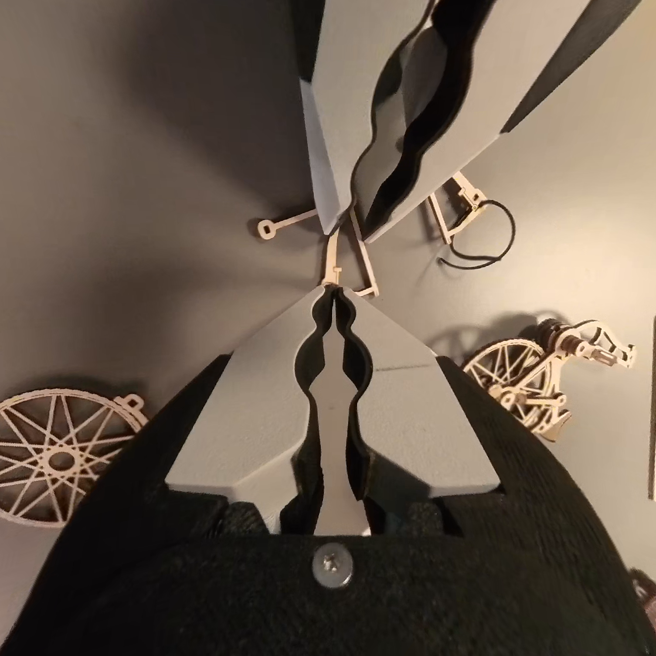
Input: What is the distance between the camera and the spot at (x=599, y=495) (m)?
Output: 0.261
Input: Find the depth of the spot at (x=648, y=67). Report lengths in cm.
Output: 17.3
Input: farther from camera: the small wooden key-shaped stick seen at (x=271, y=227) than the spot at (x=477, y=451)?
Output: yes
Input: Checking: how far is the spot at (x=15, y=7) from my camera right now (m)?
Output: 0.112
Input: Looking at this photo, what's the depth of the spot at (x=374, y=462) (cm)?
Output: 7.0
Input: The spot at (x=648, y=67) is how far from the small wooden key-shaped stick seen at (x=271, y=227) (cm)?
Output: 21.1
